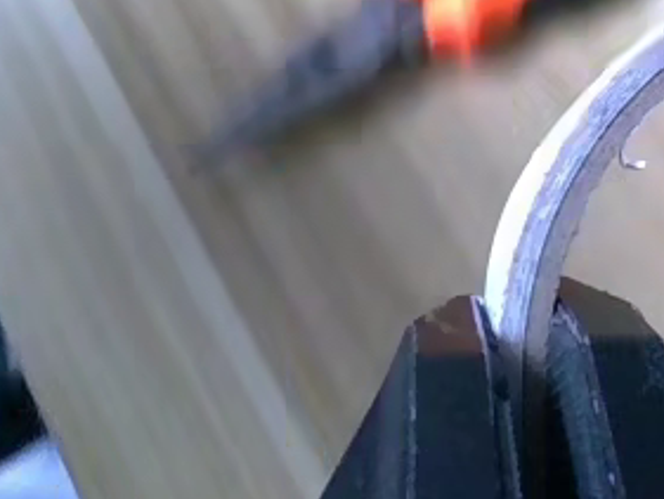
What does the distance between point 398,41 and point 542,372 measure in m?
0.18

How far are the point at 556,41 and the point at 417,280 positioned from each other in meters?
0.08

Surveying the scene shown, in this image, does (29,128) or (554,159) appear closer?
(554,159)

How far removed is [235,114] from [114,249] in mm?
48

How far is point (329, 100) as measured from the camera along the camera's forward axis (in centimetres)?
25.1

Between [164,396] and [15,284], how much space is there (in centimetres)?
5.2

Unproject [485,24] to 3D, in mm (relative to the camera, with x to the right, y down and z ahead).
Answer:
(42, -61, 248)

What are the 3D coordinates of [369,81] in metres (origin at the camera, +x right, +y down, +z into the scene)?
(0.011, -0.046, 0.253)

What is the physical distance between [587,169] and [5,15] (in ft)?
0.77

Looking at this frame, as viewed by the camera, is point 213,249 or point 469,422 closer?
point 469,422

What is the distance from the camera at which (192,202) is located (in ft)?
0.82

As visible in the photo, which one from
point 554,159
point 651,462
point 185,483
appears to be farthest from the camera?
point 185,483

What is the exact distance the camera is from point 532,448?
0.269 ft

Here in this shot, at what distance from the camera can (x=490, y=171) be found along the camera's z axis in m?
0.24

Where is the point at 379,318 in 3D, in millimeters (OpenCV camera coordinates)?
(12, 17, 232)

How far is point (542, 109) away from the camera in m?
0.24

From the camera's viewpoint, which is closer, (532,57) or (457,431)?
(457,431)

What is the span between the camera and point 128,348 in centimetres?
24.1

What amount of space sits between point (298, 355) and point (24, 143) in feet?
0.33

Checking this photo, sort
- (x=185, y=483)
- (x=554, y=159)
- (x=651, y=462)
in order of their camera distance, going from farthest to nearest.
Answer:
(x=185, y=483), (x=554, y=159), (x=651, y=462)

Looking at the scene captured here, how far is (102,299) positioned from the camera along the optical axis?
9.69 inches

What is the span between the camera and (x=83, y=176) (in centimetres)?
25.8

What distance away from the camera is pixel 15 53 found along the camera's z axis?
27.4 centimetres
